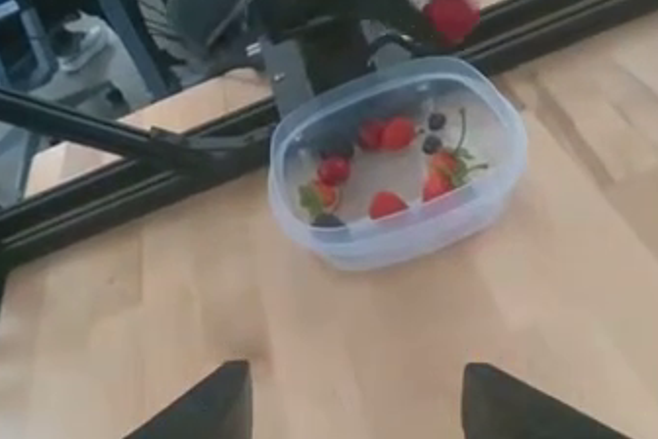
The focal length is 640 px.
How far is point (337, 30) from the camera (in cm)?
50.1
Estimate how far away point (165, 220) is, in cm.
56.1
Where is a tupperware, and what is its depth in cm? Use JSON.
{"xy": [396, 157], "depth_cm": 50.5}
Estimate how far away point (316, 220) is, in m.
0.462
